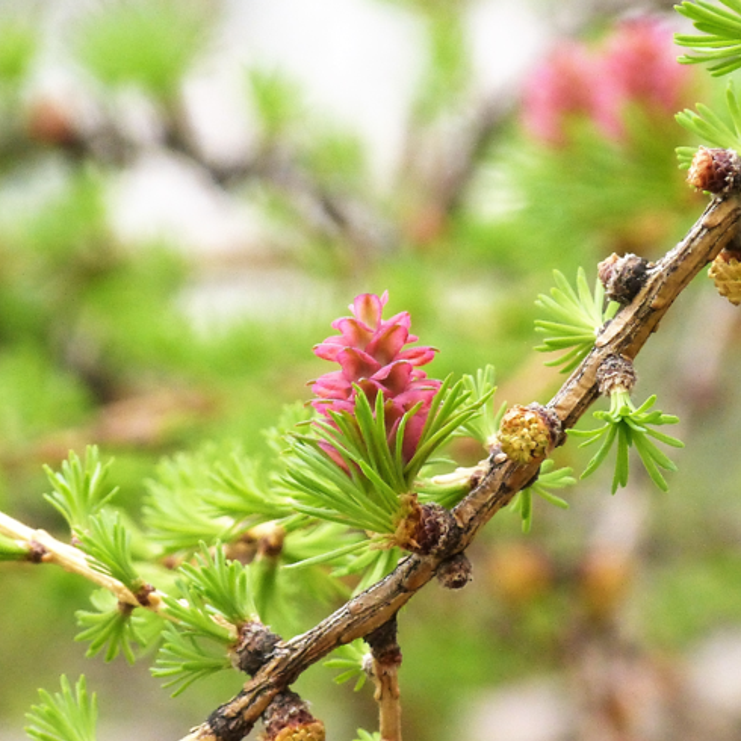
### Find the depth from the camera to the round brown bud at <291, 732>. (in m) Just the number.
0.121

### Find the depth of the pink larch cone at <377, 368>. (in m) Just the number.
0.122

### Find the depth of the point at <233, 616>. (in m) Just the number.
0.125

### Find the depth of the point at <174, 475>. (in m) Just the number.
0.147

